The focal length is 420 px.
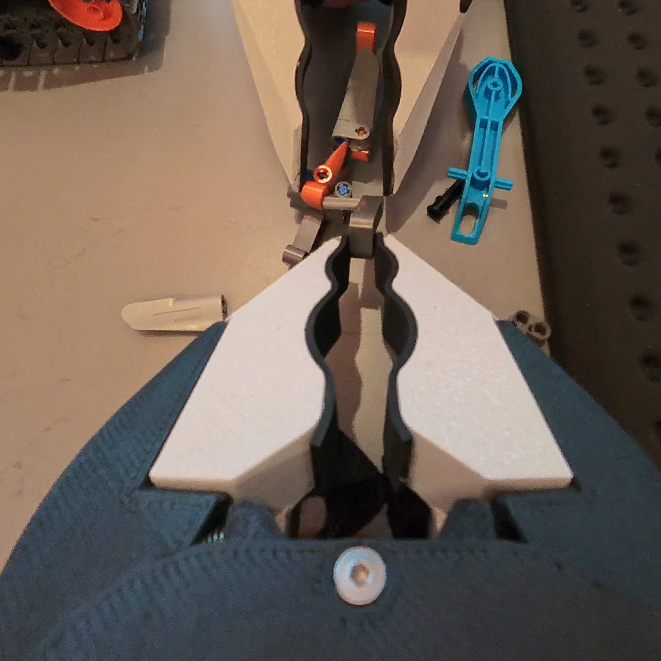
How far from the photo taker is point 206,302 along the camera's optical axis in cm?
17.0

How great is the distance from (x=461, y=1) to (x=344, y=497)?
0.571ft

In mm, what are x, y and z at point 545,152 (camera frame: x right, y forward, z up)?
(94, 168, 79)

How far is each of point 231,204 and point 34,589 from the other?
0.511 ft

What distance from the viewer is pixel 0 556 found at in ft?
0.54

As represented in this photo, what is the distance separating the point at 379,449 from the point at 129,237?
0.14m

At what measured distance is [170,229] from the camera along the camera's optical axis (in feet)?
0.61

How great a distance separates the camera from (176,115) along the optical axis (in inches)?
7.79

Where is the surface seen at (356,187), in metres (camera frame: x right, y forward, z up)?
(0.012, 0.184, 0.067)

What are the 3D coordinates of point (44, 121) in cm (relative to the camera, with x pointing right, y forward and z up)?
(-13.5, 20.1, 10.1)

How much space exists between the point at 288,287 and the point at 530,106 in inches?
6.08

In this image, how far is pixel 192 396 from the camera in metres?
0.08

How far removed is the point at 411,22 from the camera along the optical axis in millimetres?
125

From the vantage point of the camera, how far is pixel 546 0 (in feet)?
0.58

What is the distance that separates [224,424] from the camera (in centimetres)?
7.6

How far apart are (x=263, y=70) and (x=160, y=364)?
0.379 feet

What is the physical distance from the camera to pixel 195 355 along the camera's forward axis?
9.0 cm

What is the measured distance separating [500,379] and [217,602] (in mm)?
57
